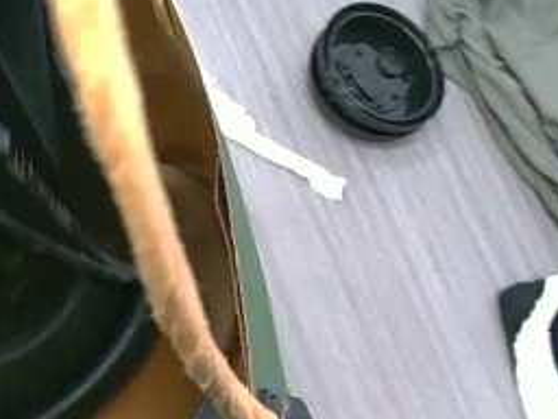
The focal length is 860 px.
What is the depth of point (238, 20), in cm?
56.2
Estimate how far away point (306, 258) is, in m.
0.513
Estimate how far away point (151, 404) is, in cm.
20.9
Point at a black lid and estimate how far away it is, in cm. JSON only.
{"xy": [375, 73], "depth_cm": 56.0}
